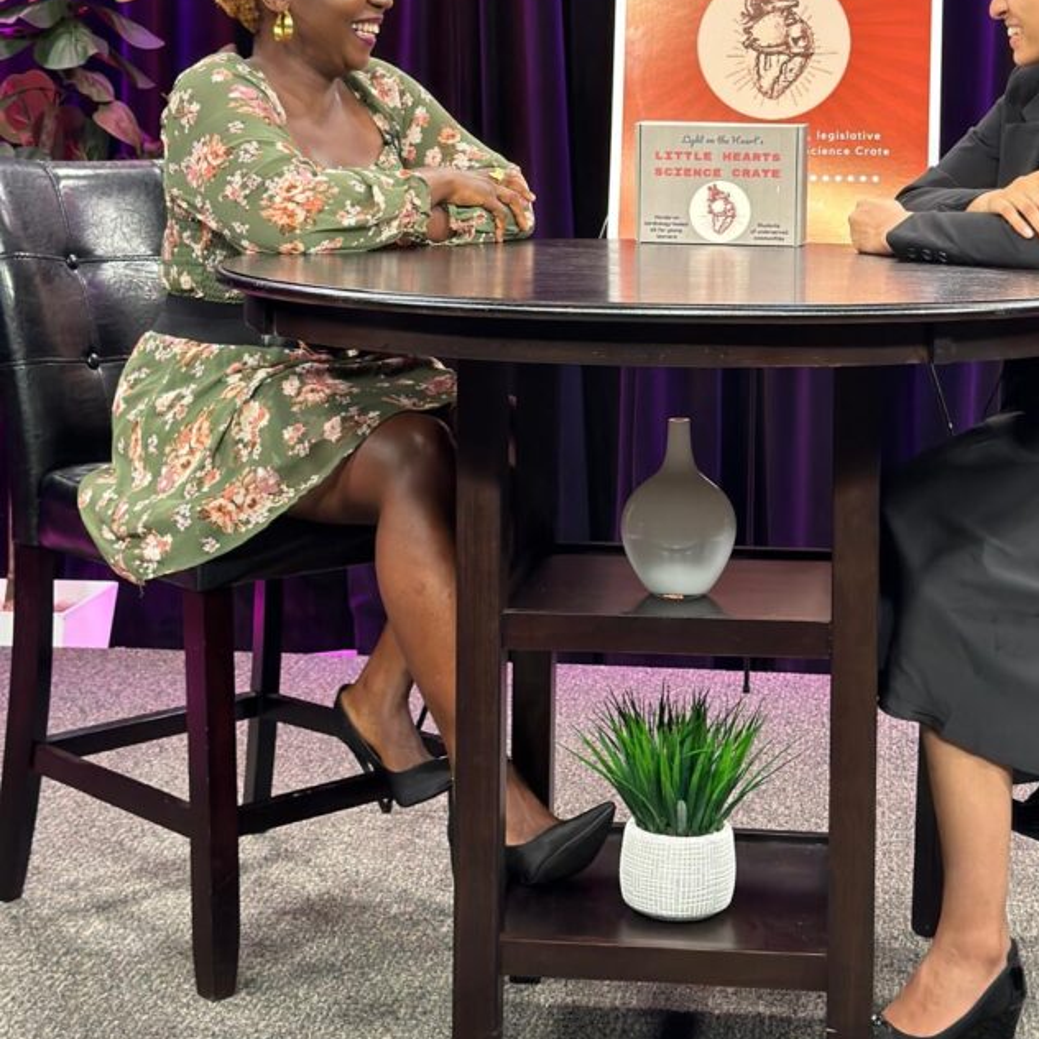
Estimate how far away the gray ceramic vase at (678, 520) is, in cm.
192.9
